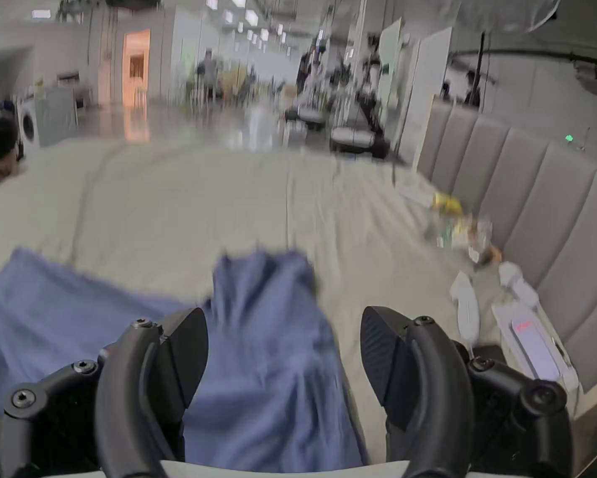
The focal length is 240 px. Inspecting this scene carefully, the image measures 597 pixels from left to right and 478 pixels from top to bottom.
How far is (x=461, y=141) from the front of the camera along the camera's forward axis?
0.68 m

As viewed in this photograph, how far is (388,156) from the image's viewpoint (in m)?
3.10

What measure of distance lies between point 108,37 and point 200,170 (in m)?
8.15

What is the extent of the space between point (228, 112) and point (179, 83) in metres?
2.41

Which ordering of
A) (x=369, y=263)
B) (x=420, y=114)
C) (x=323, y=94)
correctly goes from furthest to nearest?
(x=323, y=94), (x=420, y=114), (x=369, y=263)

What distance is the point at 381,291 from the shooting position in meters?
0.41

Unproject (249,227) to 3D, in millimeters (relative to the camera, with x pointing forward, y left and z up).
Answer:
(503, 104, 24)

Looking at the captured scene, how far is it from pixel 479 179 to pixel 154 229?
3.025ft

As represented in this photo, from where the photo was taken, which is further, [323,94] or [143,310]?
[323,94]

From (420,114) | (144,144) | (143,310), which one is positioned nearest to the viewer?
(143,310)

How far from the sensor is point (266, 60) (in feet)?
17.75

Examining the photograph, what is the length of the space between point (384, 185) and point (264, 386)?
75.9cm

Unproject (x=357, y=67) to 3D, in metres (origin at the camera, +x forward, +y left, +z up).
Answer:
(2.128, -0.697, 1.881)

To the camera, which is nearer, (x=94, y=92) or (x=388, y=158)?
(x=388, y=158)

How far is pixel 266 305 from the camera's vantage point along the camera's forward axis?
1.134ft

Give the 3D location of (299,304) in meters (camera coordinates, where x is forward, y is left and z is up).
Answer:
(0.348, -0.002, -0.098)

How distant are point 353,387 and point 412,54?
13.153 ft

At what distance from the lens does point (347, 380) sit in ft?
0.89

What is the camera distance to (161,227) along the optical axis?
44.7 cm

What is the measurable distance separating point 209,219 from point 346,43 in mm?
7330

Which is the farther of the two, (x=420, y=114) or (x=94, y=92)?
(x=94, y=92)

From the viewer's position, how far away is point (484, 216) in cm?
59.9

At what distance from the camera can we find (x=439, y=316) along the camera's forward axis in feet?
1.20
